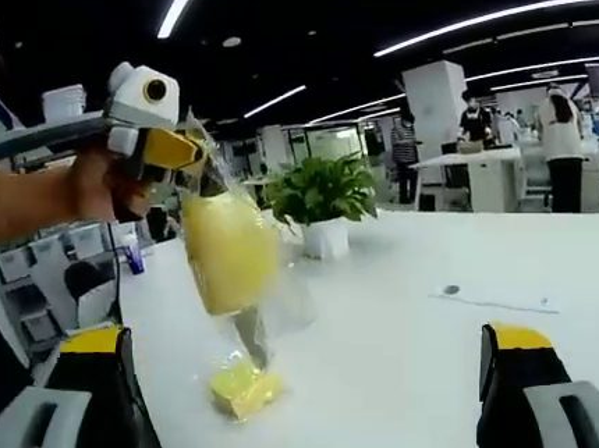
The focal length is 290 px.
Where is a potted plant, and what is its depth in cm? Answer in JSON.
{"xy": [319, 194], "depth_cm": 84.4}
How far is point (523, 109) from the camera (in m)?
4.78
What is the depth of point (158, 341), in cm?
54.8
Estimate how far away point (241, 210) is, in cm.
14.8
